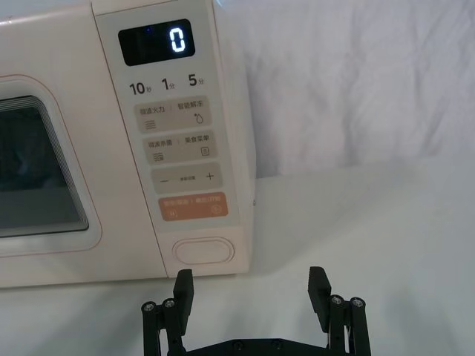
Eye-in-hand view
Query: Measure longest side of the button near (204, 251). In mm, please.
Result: around 54 mm
